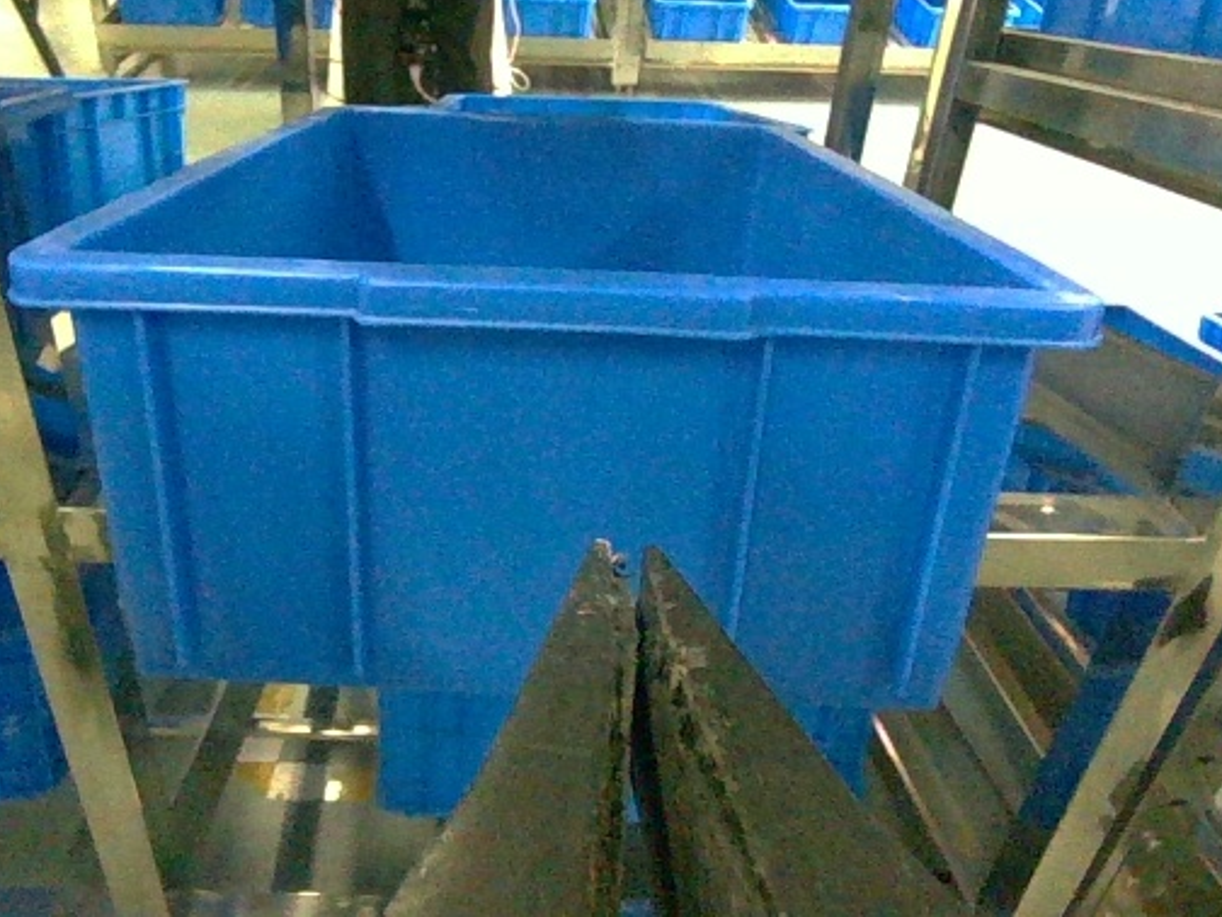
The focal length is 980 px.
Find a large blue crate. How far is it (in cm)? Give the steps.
Pixel: (403, 348)
Endpoints: (89, 387), (1014, 419)
Size in the image = √((1014 - 89)² + (419 - 387)²) = 926 px
Actual size ≈ 30.3 cm
Depth = focal length × actual size / size in the image = 980 × 30.3 / 926 = 32.1 cm
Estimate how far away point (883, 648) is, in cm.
35.4
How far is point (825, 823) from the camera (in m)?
0.063
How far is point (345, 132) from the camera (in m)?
0.726
